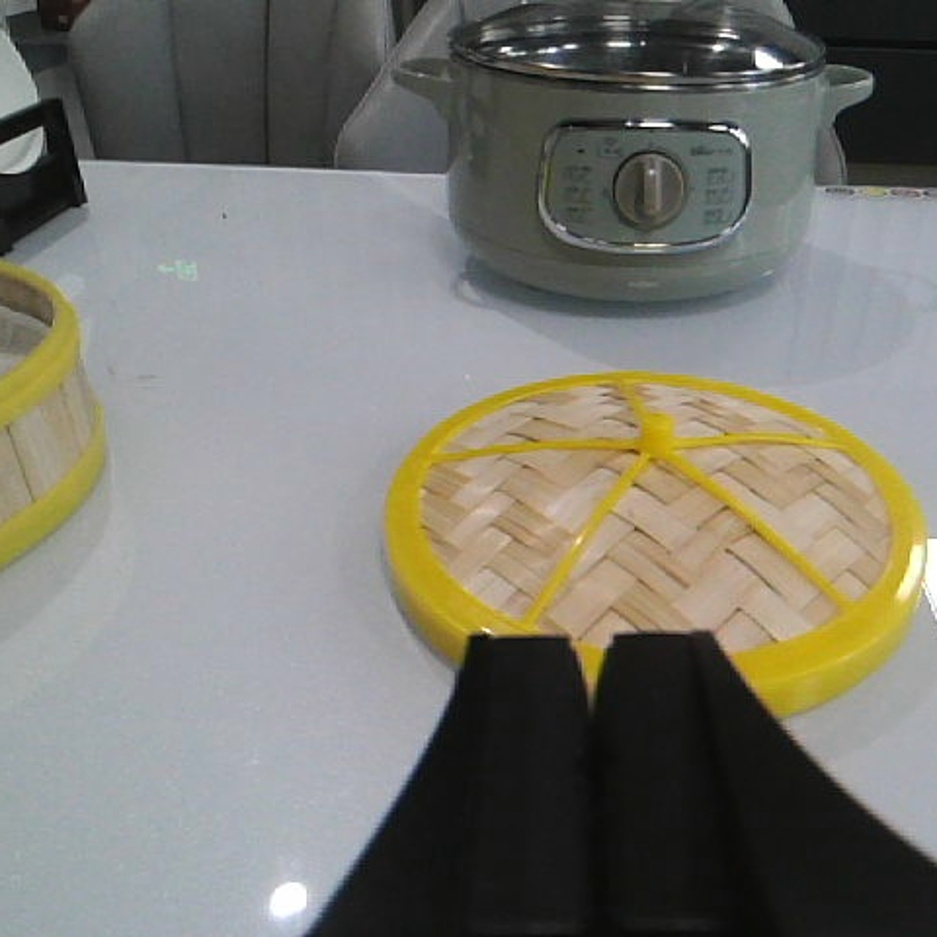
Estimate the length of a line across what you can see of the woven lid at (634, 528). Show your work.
True size: about 20.9 cm
Edge pixels: (394, 488), (919, 576)
Size in the image = sqrt((919 - 394)^2 + (576 - 488)^2) = 532 px
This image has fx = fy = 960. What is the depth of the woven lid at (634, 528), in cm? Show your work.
Depth = focal length * true size / size in the image = 960 * 20.9 / 532 = 37.7 cm
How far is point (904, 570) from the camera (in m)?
0.360
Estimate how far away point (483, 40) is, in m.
0.632
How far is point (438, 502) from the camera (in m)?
0.385
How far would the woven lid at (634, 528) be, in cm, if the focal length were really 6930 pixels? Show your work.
Depth = focal length * true size / size in the image = 6930 * 20.9 / 532 = 272.2 cm
